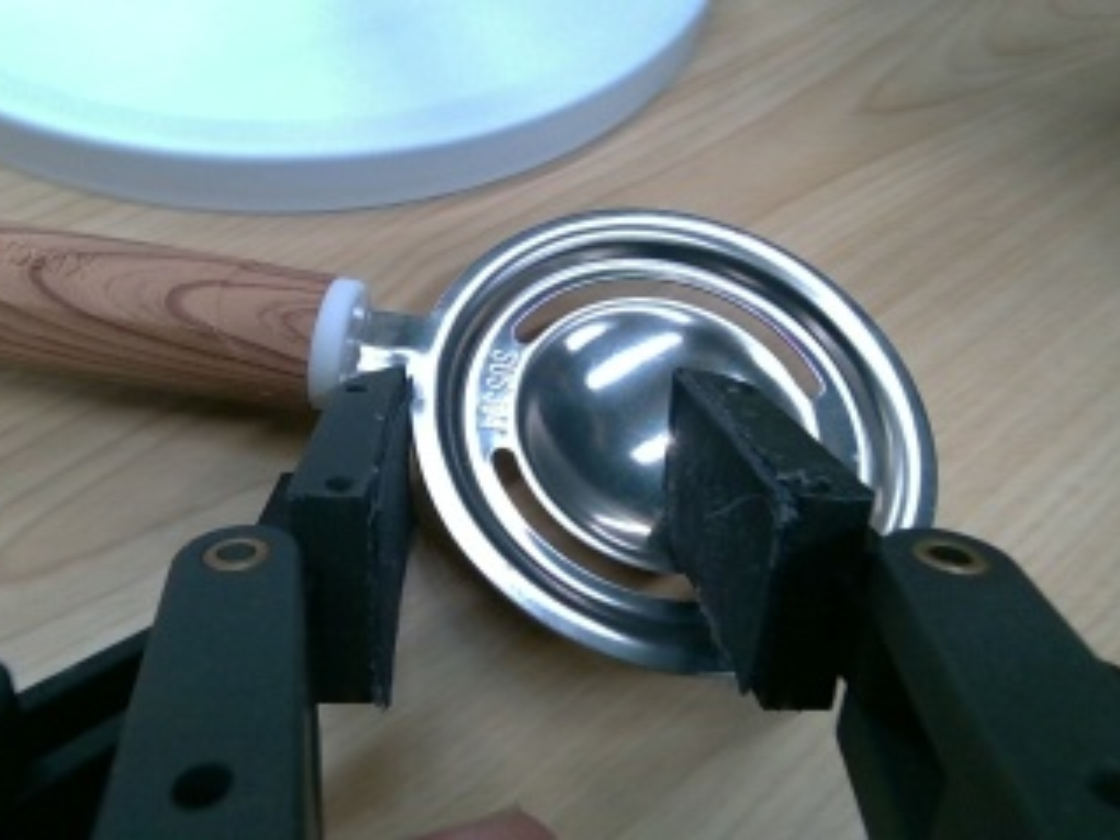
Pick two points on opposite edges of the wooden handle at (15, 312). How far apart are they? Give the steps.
Actual span ≈ 1.9 cm
Edges: (8, 359), (29, 228)
Span in pixels = √((29 − 8)² + (359 − 228)²) = 133 px
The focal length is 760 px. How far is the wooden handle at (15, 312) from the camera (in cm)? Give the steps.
Depth = focal length × actual span ÷ span in pixels = 760 × 1.9 ÷ 133 = 10.9 cm
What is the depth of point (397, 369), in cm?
9.5
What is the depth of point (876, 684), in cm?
6.7
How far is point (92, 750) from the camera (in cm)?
6.2
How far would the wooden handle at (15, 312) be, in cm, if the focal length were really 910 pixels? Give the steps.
Depth = focal length × actual span ÷ span in pixels = 910 × 1.9 ÷ 133 = 13.0 cm
